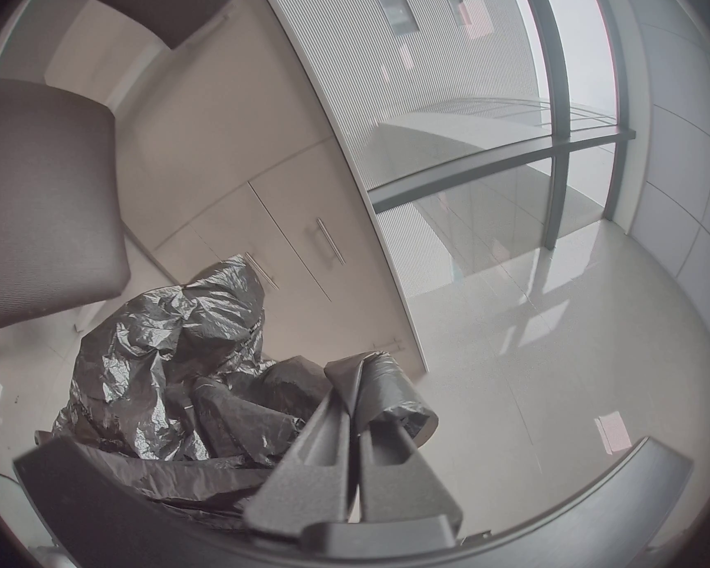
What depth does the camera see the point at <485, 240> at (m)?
Depth: 1.192 m.

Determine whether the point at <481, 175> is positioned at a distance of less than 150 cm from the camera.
yep

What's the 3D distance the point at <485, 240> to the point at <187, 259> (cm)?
Estimated: 150.1 cm.

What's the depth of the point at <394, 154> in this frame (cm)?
Roughly 81.0 cm.

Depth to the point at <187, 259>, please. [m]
0.541 m from the camera.

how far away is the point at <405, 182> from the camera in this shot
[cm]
The point at <405, 182> sits about 89.2 cm away.

